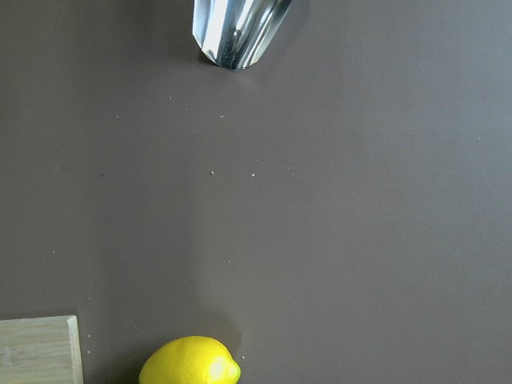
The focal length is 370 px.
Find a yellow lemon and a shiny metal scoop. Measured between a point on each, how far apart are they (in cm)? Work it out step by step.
Yellow lemon: at (193, 364), depth ≈ 31.5 cm
Shiny metal scoop: at (238, 33), depth ≈ 34.0 cm
Gap in the image plane ≈ 29.5 cm
Depth gap = 34.0 - 31.5 = 2.5 cm
Total distance = √(gap in the image plane² + depth gap²) = √(29.5² + 2.5²) = 29.6 cm
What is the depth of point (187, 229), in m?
0.362
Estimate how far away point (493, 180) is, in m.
0.360
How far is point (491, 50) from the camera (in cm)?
35.9
